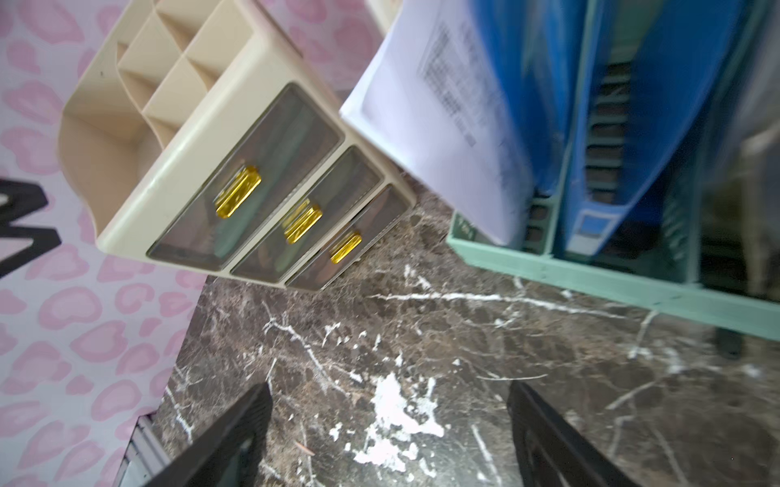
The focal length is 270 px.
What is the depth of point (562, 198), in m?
0.213
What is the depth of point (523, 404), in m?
0.085
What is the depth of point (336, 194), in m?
0.277
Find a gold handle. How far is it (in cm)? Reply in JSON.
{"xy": [245, 181], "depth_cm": 21.2}
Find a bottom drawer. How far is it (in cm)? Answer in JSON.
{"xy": [380, 214], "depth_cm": 34.5}
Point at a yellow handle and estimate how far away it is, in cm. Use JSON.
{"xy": [299, 227], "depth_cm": 28.1}
